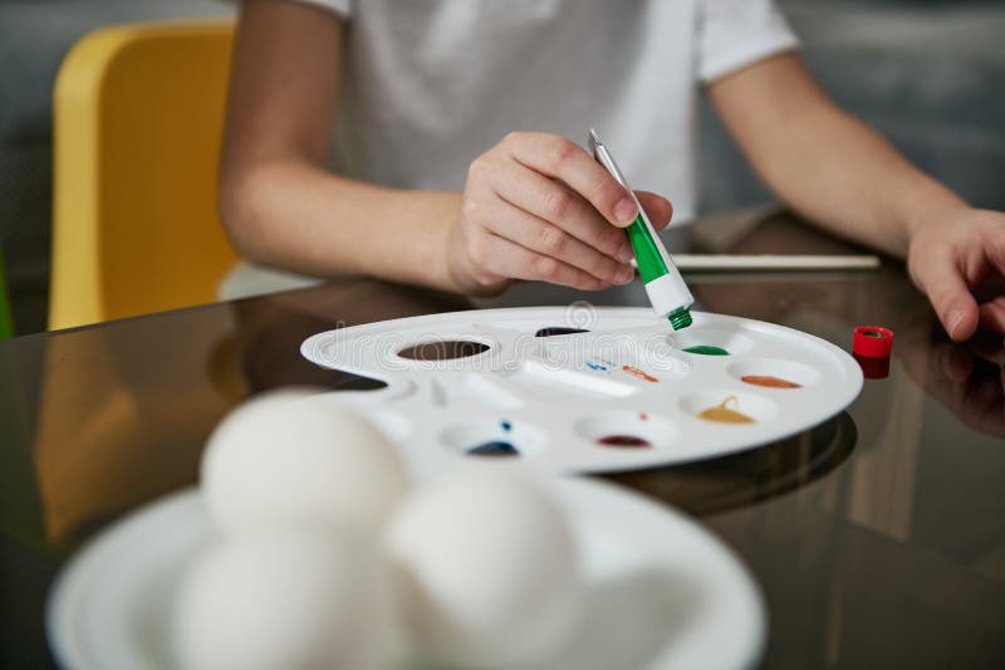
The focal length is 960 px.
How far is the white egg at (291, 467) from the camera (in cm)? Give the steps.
Opposite edges: (199, 478), (409, 478)
True span ≈ 5.6 cm
Span in pixels = 409 − 199 = 210 px
Depth = focal length × true span ÷ span in pixels = 960 × 5.6 ÷ 210 = 25.6 cm
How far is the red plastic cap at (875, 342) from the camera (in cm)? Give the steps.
Opposite edges: (852, 342), (893, 342)
True span ≈ 2.2 cm
Span in pixels = 893 − 852 = 41 px
Depth = focal length × true span ÷ span in pixels = 960 × 2.2 ÷ 41 = 51.5 cm
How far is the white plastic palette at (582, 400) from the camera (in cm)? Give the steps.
Opposite edges: (303, 358), (855, 358)
True span ≈ 25.3 cm
Span in pixels = 855 − 303 = 552 px
Depth = focal length × true span ÷ span in pixels = 960 × 25.3 ÷ 552 = 44.0 cm
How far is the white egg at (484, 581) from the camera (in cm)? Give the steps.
Opposite edges: (481, 466), (481, 669)
True span ≈ 4.8 cm
Span in pixels = 669 − 466 = 203 px
Depth = focal length × true span ÷ span in pixels = 960 × 4.8 ÷ 203 = 22.7 cm
